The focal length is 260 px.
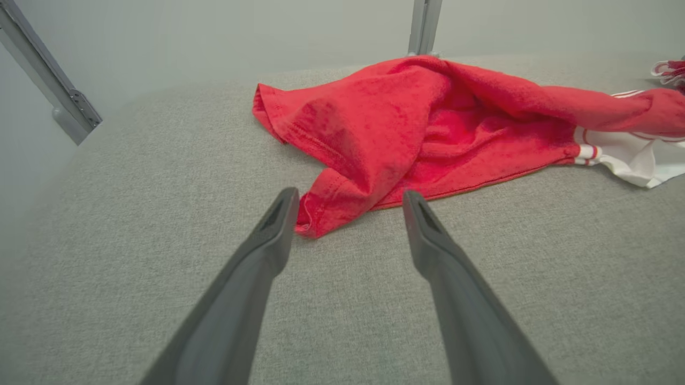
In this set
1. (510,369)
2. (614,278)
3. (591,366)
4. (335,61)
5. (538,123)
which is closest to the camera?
(510,369)

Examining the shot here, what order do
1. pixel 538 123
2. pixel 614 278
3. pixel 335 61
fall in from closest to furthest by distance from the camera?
pixel 614 278 → pixel 538 123 → pixel 335 61

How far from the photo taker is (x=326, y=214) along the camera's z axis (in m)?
0.193

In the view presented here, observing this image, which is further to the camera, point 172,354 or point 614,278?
point 614,278

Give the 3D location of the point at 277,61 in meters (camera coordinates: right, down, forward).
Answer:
(-0.182, -0.352, 0.739)

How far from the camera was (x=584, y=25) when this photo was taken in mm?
767

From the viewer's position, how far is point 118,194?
24.2 cm

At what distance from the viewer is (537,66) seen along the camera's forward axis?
0.392 m

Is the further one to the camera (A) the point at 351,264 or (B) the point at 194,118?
(B) the point at 194,118

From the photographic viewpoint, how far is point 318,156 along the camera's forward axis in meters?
0.237

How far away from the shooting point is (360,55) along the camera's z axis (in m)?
0.758

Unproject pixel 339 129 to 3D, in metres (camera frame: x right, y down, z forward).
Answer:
(-0.002, -0.045, 0.212)

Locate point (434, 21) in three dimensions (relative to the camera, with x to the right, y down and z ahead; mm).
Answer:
(258, -457, 719)

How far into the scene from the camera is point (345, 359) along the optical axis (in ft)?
0.510

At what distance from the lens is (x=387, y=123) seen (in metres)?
0.208

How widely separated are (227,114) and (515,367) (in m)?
0.346

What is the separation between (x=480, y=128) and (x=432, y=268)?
0.218m

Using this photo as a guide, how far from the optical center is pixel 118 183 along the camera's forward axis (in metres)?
0.254

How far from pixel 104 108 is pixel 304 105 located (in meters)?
0.867

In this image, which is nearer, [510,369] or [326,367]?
[510,369]

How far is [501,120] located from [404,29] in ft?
1.982

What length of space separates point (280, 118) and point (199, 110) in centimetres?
13.8

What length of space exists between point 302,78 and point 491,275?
1.132 feet
